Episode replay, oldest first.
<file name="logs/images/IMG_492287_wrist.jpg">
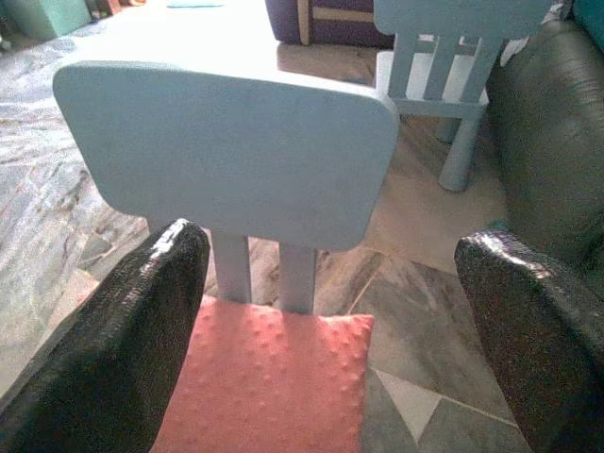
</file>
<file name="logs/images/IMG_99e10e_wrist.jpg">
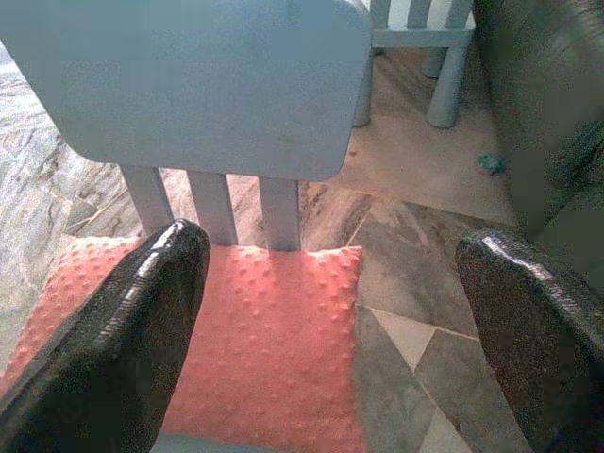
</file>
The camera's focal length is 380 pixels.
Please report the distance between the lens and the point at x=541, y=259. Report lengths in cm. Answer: 7.6
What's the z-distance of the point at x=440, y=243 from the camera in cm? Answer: 86.1
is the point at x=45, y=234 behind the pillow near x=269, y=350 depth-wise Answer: Yes.
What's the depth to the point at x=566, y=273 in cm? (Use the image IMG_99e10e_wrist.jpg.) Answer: 7.2
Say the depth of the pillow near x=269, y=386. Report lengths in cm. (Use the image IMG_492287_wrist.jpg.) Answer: 40.0
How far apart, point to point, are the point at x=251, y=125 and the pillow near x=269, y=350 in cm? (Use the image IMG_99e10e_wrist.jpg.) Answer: 22.4
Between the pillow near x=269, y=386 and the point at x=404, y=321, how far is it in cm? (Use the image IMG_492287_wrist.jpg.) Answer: 52.4
